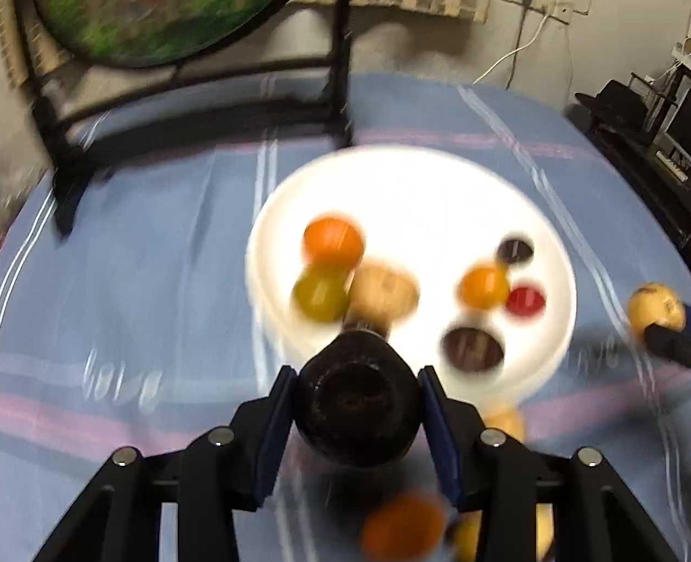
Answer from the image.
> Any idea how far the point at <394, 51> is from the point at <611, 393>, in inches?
About 40.1 inches
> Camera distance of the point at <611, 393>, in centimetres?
About 19.8 centimetres
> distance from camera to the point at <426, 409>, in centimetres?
About 10.3 centimetres
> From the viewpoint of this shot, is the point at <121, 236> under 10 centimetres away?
No
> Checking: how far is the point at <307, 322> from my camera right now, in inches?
About 8.3 inches
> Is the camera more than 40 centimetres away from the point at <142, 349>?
No
